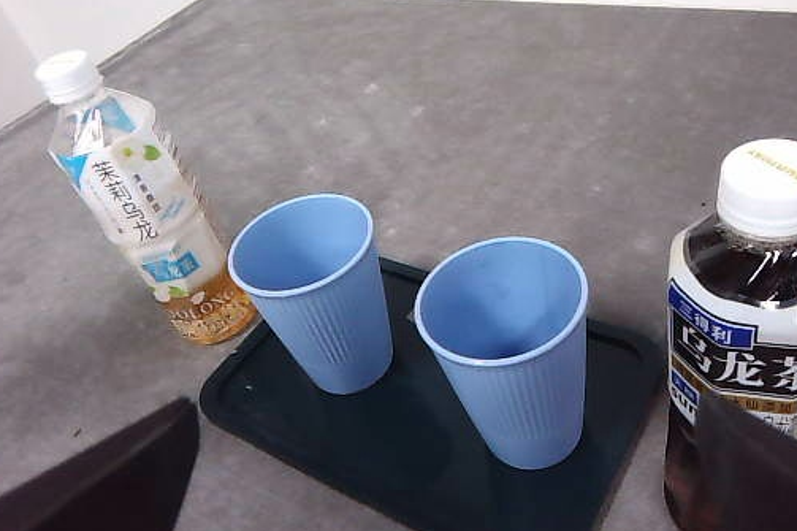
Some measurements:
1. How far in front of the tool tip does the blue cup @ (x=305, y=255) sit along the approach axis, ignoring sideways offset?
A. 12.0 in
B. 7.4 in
A
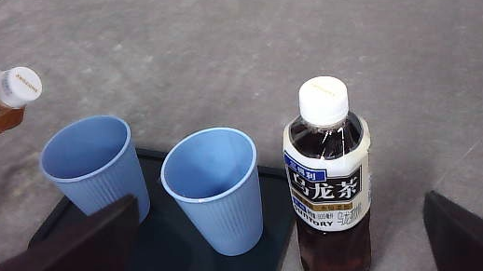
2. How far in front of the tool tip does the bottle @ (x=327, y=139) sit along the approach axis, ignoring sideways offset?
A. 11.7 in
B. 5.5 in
B
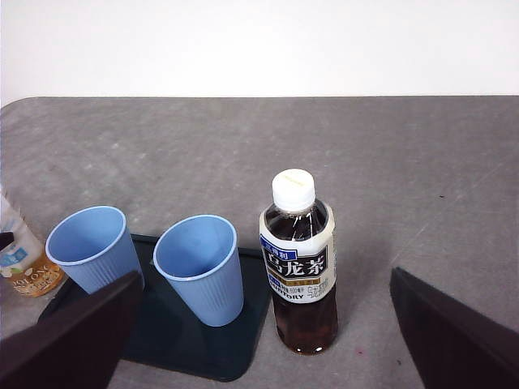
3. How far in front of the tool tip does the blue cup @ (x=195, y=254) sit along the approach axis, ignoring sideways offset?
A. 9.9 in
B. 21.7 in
A
